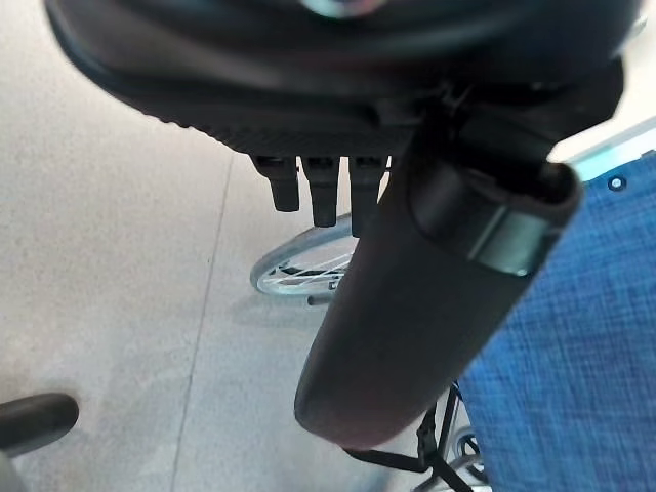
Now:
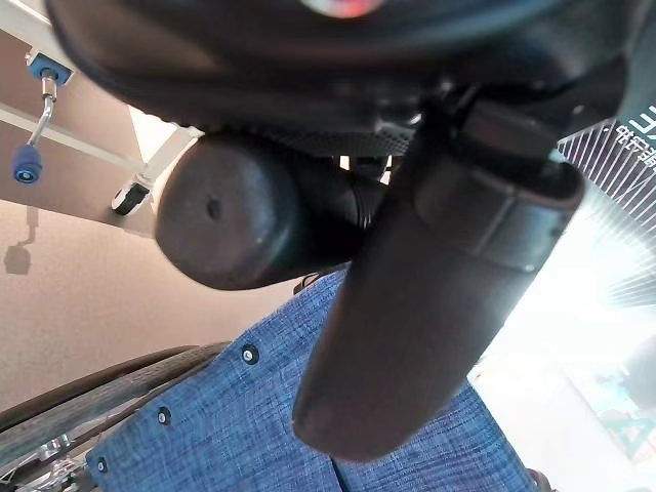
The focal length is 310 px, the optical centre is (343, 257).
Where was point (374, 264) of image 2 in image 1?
on the gripper
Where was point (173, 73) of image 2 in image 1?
on the gripper
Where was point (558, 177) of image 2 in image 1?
on the gripper
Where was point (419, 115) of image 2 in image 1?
on the gripper
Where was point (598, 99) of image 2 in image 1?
on the gripper
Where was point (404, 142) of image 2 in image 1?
on the gripper
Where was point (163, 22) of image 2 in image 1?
on the gripper
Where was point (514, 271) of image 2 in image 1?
on the gripper
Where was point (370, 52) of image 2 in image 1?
on the gripper
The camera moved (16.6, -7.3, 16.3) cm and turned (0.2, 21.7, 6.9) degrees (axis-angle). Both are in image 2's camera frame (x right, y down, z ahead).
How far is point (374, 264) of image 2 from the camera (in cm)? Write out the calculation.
Match in image 1: it moves with the camera, so can't triangulate
Depth by eye ≈ 5.6 cm
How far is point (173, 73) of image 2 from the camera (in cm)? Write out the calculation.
Match in image 1: it moves with the camera, so can't triangulate
Depth by eye ≈ 4.7 cm
